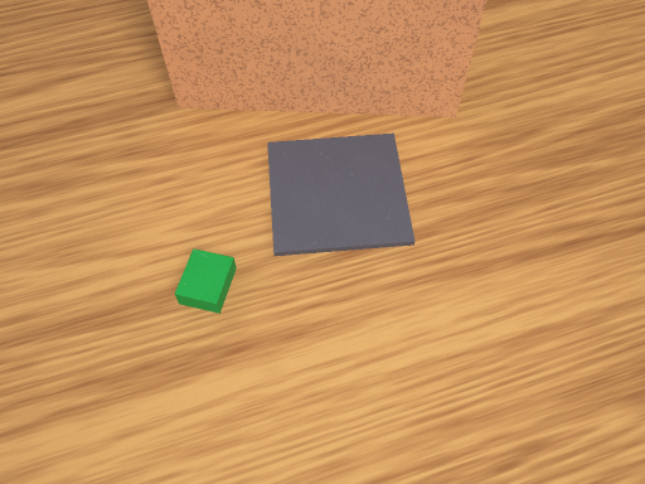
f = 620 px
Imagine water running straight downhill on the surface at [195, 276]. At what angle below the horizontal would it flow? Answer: 0°
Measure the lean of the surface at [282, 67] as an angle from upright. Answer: 0°
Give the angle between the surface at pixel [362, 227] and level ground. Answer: 0°
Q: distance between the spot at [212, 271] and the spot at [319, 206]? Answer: 0.10 metres
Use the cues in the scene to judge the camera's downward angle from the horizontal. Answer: 59°
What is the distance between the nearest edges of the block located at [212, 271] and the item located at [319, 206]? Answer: 0.03 metres
